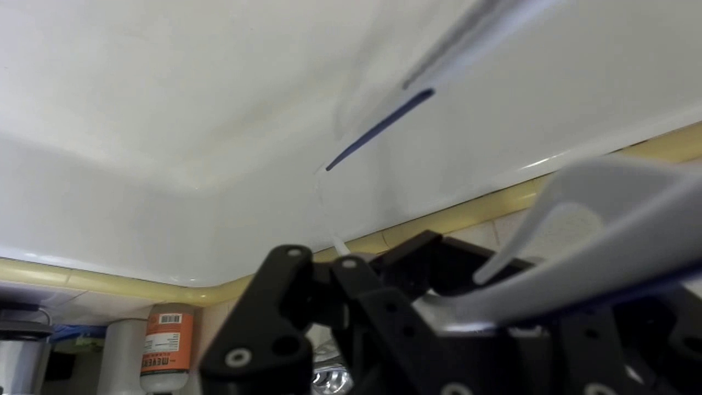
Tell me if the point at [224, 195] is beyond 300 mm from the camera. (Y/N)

Y

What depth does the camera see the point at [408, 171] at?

454 mm

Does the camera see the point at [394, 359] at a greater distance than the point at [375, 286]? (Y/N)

N

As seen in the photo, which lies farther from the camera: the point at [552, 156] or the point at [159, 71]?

The point at [159, 71]

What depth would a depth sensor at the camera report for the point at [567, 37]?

369 mm

